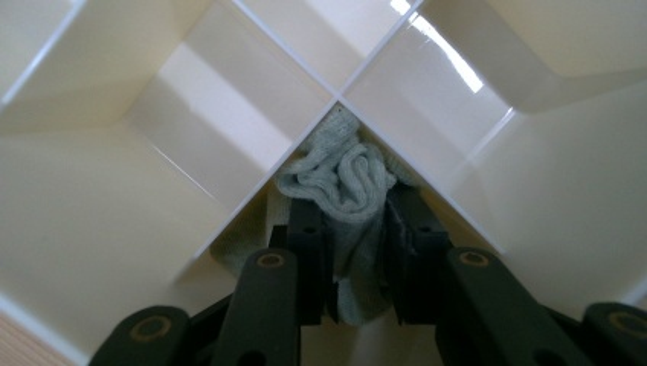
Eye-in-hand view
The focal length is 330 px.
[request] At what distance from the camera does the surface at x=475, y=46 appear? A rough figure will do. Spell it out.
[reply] twelve centimetres
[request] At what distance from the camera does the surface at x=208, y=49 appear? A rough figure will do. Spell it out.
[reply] twelve centimetres
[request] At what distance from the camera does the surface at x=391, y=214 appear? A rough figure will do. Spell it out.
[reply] nine centimetres
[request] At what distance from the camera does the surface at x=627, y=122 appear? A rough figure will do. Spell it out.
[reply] nine centimetres
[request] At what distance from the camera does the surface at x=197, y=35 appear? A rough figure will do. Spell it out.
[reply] twelve centimetres
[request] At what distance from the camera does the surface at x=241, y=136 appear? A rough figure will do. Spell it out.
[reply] thirteen centimetres
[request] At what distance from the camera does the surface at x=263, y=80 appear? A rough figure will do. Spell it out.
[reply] twelve centimetres
